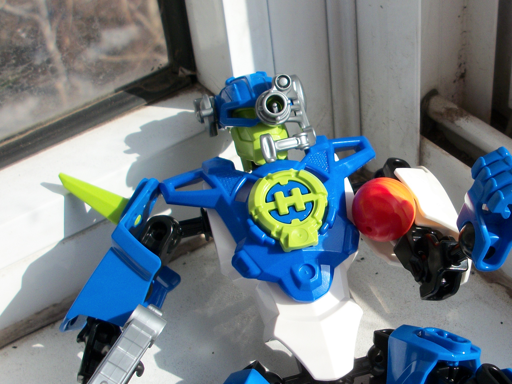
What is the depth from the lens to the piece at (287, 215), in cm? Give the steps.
Edges: (287, 170), (287, 252)
Physical size across the view: about 2.2 cm
Apparent size = 252 - 170 = 82 px
Focal length: about 840 px
Distance = focal length * physical size / apparent size = 840 * 2.2 / 82 = 22.5 cm
